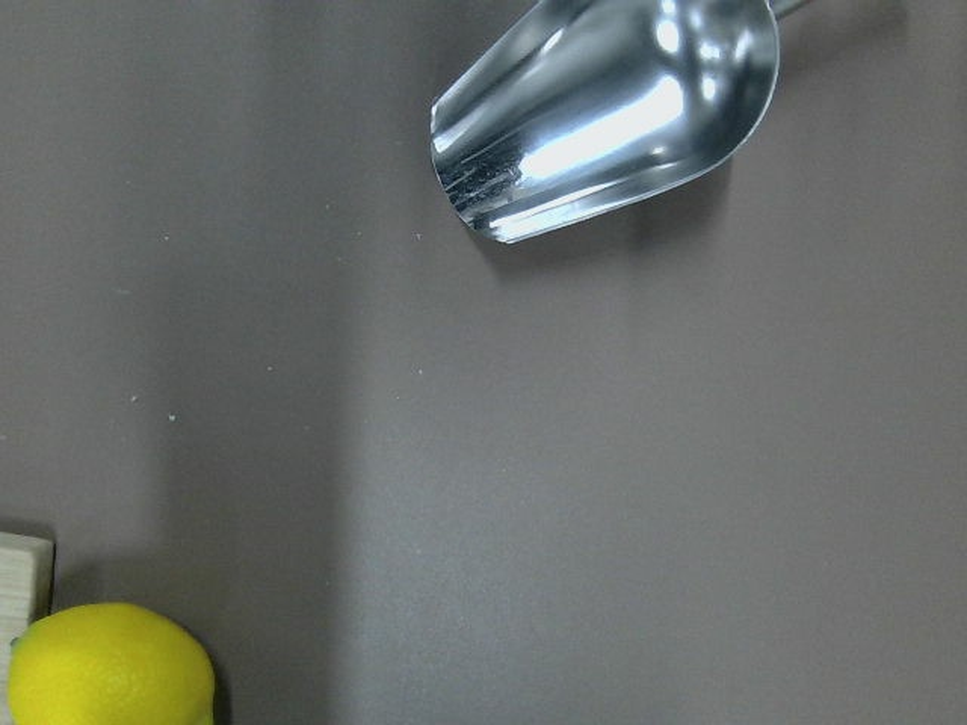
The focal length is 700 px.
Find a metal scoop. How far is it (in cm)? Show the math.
Position in the image: (602, 104)
Endpoints: (433, 152), (777, 38)
Size in the image = sqrt((777 - 433)^2 + (152 - 38)^2) = 362 px
True size: about 14.8 cm
Distance = focal length * true size / size in the image = 700 * 14.8 / 362 = 28.6 cm
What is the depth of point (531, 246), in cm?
32.7
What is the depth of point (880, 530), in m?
0.344
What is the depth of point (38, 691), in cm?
28.0
